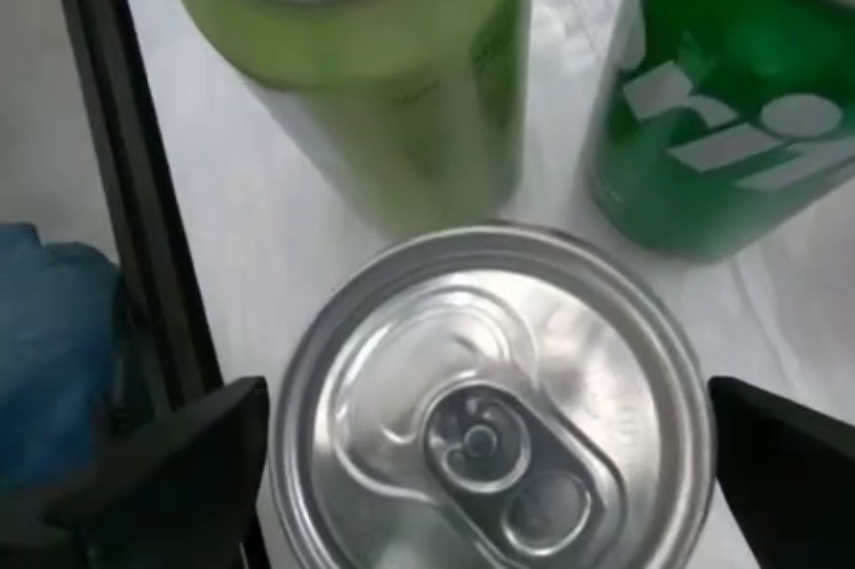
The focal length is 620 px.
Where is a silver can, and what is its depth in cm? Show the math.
Position in the image: (491, 451)
Edge pixels: (271, 436), (712, 436)
Size in pixels = 712 - 271 = 441 px
Actual size ≈ 5.9 cm
Depth = focal length × actual size / size in pixels = 620 × 5.9 / 441 = 8.3 cm
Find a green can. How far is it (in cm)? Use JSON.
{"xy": [811, 56], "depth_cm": 9.0}
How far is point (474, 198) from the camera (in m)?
0.19
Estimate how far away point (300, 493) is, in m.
0.09
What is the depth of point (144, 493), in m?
0.07
